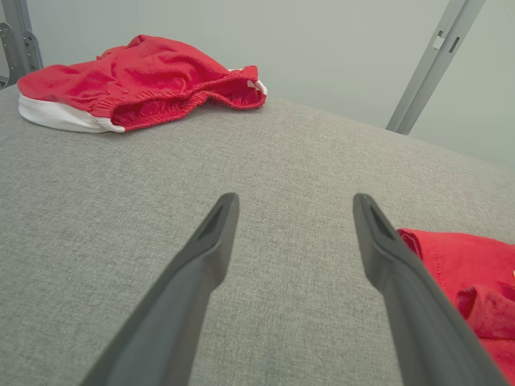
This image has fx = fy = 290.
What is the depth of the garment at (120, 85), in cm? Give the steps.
Physical span ≈ 20.2 cm
Endpoints: (19, 103), (223, 67)
Apparent span = √((223 - 19)² + (103 - 67)²) = 207 px
Distance from the camera = focal length · physical span / apparent span = 290 · 20.2 / 207 = 28.3 cm
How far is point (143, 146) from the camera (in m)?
0.247
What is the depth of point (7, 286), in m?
0.145
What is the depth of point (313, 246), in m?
0.212
